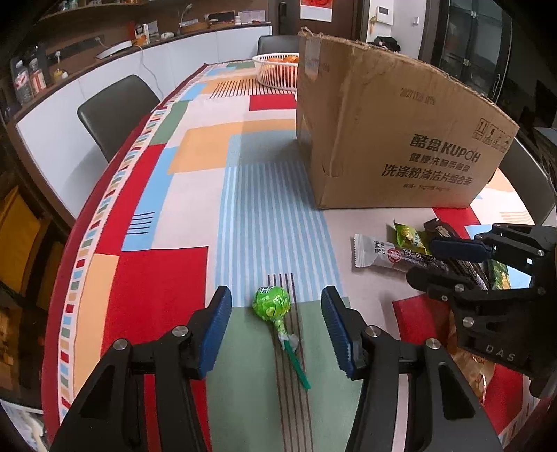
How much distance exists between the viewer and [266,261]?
0.17 metres

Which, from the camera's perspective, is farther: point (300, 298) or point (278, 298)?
point (300, 298)

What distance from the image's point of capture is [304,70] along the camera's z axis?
0.557 feet

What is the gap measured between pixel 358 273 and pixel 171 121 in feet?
1.33

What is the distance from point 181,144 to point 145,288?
0.23 metres

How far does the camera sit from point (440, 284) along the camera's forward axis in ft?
0.35

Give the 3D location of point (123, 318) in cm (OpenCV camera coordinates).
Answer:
(-13.0, 7.0, 13.9)

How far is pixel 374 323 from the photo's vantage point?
0.14 m

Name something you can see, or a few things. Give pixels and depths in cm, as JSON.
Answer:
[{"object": "green lollipop", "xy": [272, 303], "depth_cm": 13.1}, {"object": "white basket", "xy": [275, 71], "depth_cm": 38.7}, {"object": "patterned worktop", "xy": [195, 167], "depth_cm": 24.7}]

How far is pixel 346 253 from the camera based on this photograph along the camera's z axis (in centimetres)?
17.8

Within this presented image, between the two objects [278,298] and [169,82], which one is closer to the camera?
[278,298]

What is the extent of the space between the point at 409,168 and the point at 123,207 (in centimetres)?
30.9

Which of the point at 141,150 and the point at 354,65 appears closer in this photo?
the point at 354,65

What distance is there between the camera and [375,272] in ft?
0.55

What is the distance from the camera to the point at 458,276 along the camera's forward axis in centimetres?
9.7

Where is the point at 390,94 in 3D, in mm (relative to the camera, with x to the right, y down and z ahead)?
(74, -92, 101)

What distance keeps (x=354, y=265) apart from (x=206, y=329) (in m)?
0.13

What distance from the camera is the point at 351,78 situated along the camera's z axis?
0.10m
